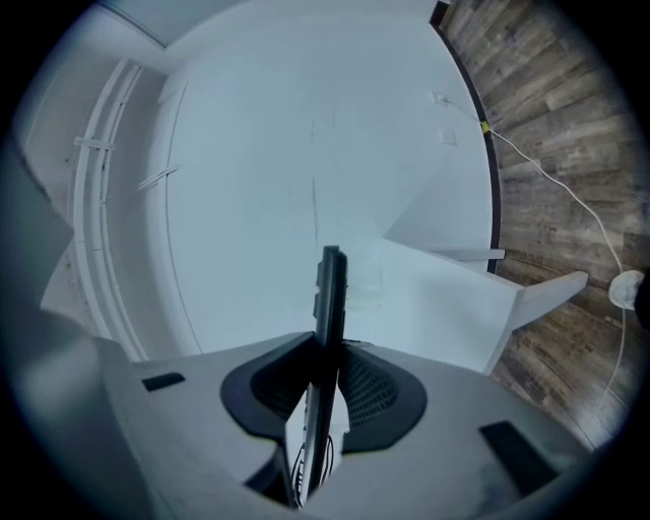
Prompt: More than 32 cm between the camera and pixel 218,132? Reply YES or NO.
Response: YES.

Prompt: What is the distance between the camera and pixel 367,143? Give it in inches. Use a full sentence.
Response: The depth of pixel 367,143 is 25.6 in.

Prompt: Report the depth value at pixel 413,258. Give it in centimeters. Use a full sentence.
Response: Pixel 413,258 has a depth from the camera of 39.7 cm.

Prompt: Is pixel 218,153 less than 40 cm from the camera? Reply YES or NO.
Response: NO.

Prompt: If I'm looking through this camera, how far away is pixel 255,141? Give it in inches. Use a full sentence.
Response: From where the picture was taken, pixel 255,141 is about 27.6 in away.

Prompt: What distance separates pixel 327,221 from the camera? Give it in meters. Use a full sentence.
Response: The depth of pixel 327,221 is 0.744 m.

